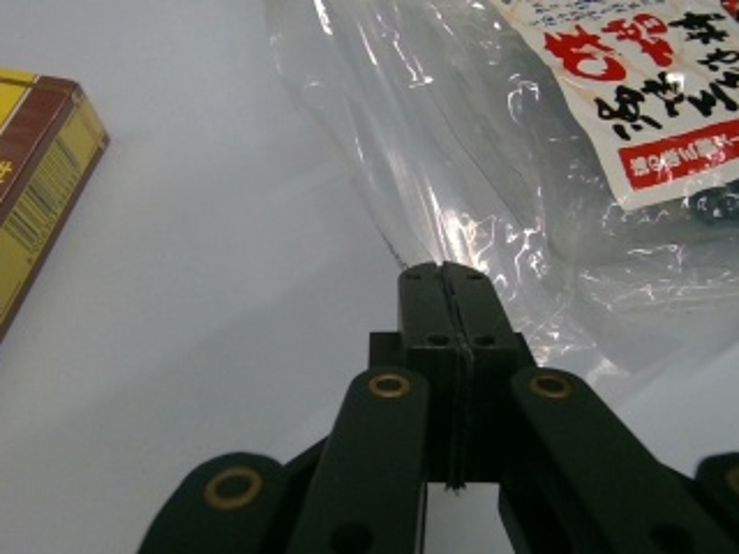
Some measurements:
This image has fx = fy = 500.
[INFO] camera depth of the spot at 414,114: 168 millimeters
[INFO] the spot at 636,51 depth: 165 millimeters
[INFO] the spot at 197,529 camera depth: 51 millimeters
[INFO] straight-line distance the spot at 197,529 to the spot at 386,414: 26 millimeters
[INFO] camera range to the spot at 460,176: 158 millimeters
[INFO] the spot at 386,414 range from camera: 67 millimeters
